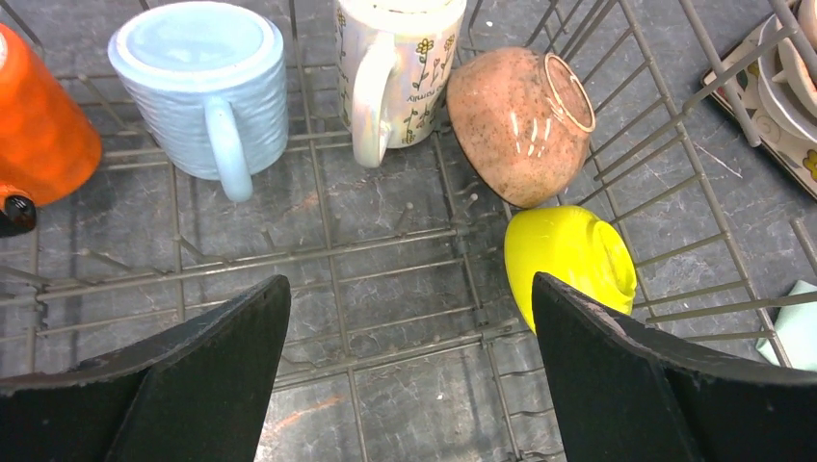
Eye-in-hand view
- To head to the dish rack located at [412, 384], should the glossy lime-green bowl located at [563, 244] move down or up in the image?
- down
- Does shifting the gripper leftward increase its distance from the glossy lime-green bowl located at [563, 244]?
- yes
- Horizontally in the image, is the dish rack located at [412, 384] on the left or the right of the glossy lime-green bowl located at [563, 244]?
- left
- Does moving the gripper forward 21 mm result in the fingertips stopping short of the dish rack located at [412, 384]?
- yes
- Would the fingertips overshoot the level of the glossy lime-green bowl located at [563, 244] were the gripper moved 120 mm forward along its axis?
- yes
